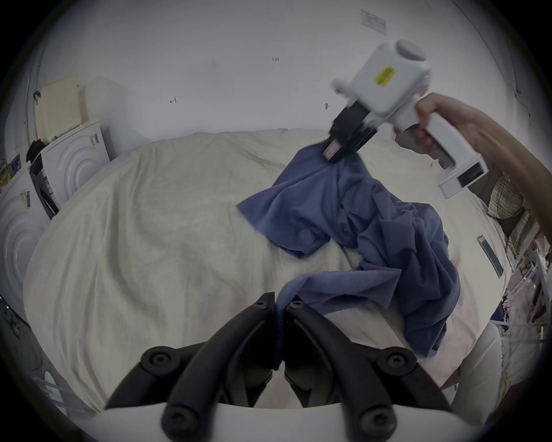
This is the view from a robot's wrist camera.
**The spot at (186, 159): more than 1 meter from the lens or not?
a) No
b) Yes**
a)

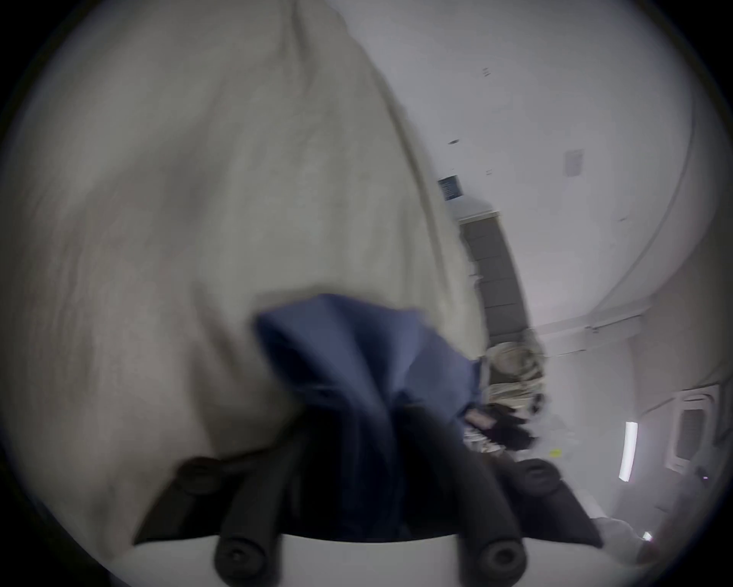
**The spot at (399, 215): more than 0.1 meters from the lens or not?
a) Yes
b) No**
a)

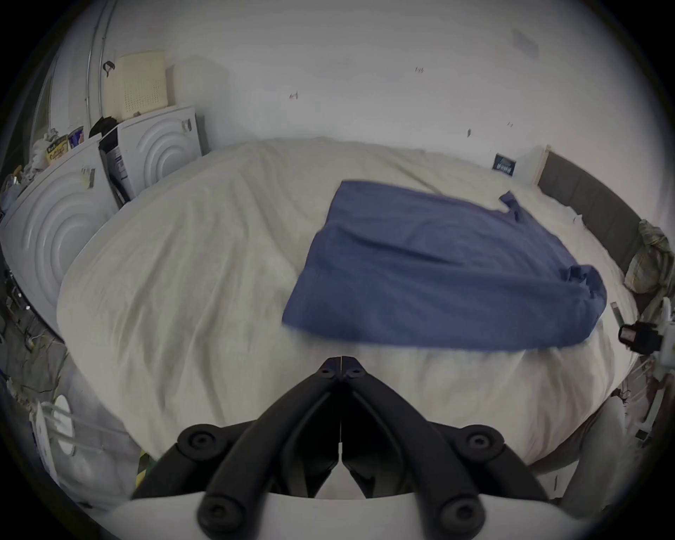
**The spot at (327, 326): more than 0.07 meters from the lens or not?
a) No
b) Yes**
b)

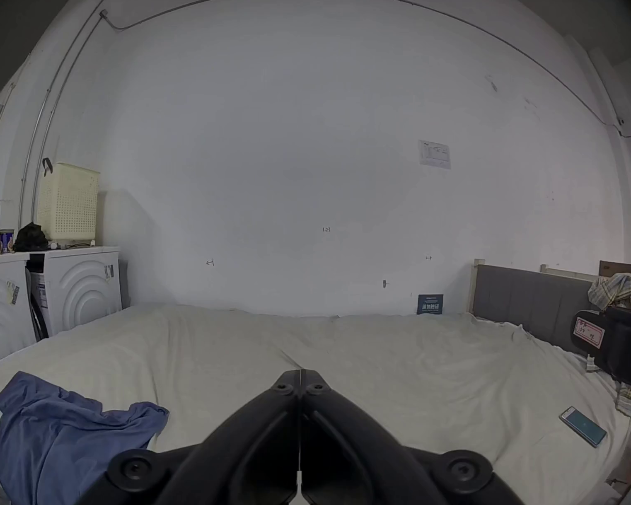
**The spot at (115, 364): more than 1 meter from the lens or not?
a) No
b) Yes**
a)

